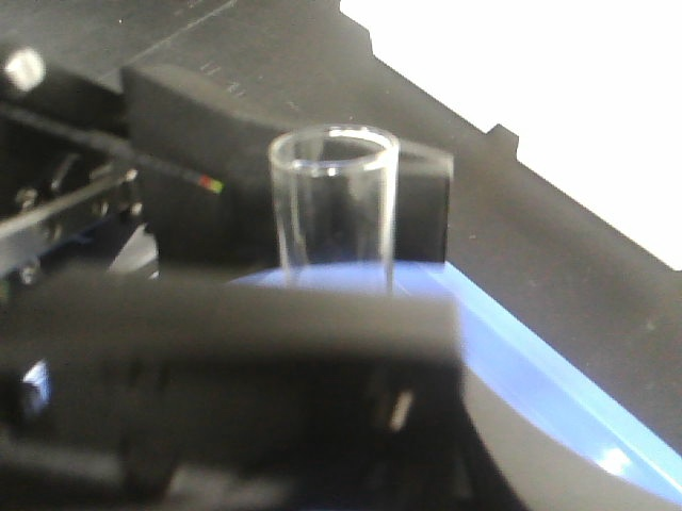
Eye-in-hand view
Would you say the surface at [409, 296] lies more than 30 mm from where the camera is? Yes
How far do you reckon the surface at [346, 389] is from the surface at [485, 462]? No need to be exact. Reply in plain English. Straight-line distance, the surface at [346, 389] to the surface at [485, 462]: 24 mm.
What distance is there between the surface at [409, 296] and the surface at [564, 176]? No need to be exact. Answer in a sentence. The vector from the surface at [409, 296] to the surface at [564, 176] has a length of 337 mm.
Calculate the distance from the surface at [20, 96] to the surface at [209, 379]. No need to be exact. Answer in a sentence. The real-world distance between the surface at [20, 96] and the surface at [209, 379] is approximately 82 mm.
Tell me how far into the scene the surface at [209, 379] sits, measured from the camera. No need to be exact. Answer in a sentence. The surface at [209, 379] lies at roughly 61 mm from the camera.
Find the distance between the surface at [346, 389] and the camera. No need to be exact. Answer in a sentence. Seen from the camera, the surface at [346, 389] lies at a depth of 61 mm.
